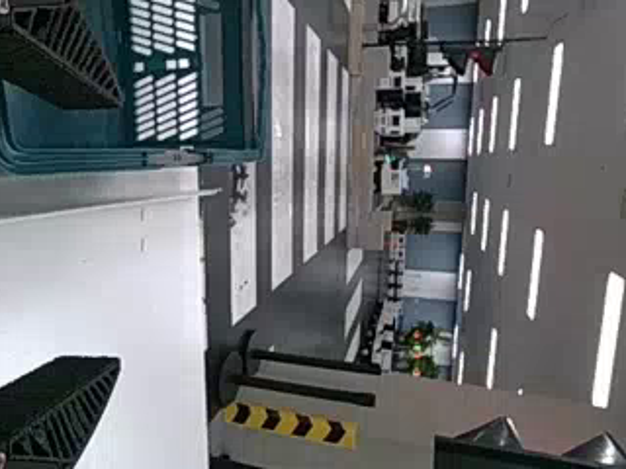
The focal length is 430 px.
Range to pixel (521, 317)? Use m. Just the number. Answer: 6.65
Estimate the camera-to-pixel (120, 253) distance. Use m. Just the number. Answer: 0.46
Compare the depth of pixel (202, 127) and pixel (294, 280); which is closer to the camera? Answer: pixel (202, 127)
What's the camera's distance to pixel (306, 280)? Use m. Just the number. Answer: 4.38
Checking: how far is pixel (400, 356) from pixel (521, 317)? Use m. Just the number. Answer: 4.22
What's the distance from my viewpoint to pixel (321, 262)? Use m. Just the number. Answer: 5.03
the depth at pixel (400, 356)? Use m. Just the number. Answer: 10.37
